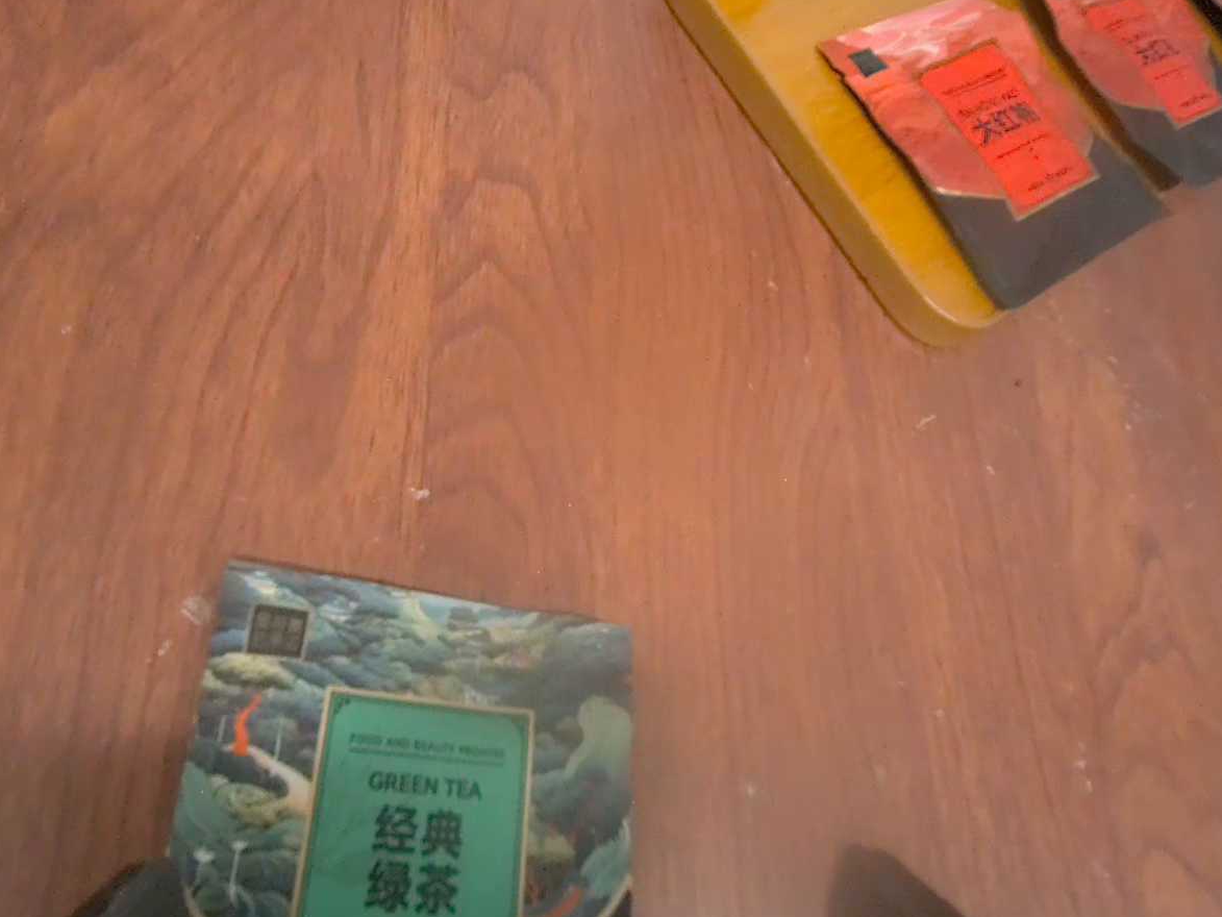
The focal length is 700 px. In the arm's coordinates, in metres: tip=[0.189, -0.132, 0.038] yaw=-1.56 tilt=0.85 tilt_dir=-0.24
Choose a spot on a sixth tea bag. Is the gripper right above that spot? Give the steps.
Sixth tea bag: pixel (404, 814)
Going straight down, the gripper lands at: (468, 851)
Error right in the picture ≈ -0.011 m
Error up in the picture ≈ 0.006 m
Picture right, in the arm's axes = (cos(yaw), sin(yaw)) = (cos(-1.56), sin(-1.56)) = (0.011, -1.000)
Picture up, in the arm's axes = (-sin(yaw), cos(yaw)) = (1.000, 0.011)
Move = error right × picture right + error up × picture up = -0.011 × (0.011, -1.000) + 0.006 × (1.000, 0.011) = (0.006, 0.011) m
Target = tip + move = (0.189, -0.132) + (0.006, 0.011) = (0.195, -0.121) m
Distance to move = √(0.006² + 0.011²) = 0.013 m
Lined up (within 0.02 m)? 0.013 < 0.02, so yes
